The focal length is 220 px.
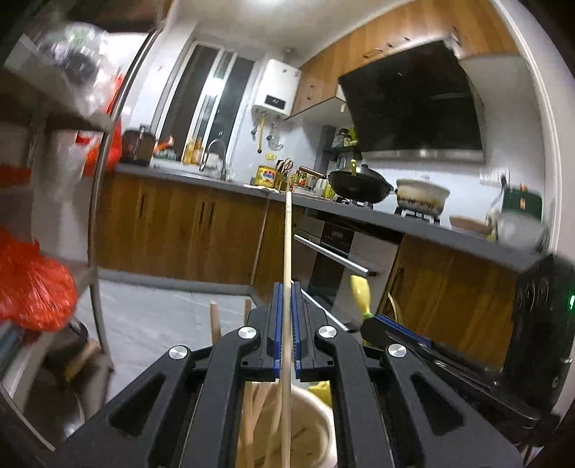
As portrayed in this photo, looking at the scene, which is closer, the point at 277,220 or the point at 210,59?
the point at 277,220

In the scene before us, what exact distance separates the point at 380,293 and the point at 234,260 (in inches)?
43.51

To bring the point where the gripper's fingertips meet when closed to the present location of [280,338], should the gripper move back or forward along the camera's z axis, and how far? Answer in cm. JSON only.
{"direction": "back", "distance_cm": 5.2}

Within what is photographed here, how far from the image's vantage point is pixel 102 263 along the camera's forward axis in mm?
1109

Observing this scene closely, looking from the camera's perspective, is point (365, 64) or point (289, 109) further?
point (289, 109)

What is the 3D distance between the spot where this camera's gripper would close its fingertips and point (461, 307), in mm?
501

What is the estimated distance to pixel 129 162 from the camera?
1124 mm

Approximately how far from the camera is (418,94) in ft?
2.687

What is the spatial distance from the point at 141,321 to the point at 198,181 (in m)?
0.893

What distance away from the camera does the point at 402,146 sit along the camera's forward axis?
110.9cm

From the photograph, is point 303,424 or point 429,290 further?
point 429,290

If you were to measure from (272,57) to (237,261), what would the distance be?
2025 mm

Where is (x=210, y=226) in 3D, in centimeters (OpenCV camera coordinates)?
(-48.6, -6.1, 138.5)

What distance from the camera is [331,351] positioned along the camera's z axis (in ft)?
0.237

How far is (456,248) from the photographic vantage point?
0.419 meters

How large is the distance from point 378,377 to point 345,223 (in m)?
0.806

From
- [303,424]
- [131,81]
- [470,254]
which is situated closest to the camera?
[303,424]

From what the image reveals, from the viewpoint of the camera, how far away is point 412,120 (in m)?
0.944

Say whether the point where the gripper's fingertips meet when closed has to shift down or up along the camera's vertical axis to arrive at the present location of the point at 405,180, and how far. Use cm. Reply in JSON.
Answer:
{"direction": "up", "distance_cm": 26.1}

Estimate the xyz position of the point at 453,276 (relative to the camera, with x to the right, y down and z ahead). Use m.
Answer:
(0.408, 0.097, 0.414)

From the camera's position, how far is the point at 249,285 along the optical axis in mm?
1605

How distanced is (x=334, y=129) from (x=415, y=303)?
5.633ft

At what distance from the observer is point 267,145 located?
6.369ft

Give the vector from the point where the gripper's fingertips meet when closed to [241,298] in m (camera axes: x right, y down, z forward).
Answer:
(-0.317, 0.416, 1.422)

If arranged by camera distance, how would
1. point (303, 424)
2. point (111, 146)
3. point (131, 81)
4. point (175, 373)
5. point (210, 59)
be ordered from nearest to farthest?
point (175, 373)
point (303, 424)
point (131, 81)
point (111, 146)
point (210, 59)

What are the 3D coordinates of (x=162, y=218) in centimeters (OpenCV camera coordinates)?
(-76.7, -11.2, 123.4)

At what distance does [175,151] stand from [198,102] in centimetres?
52.3
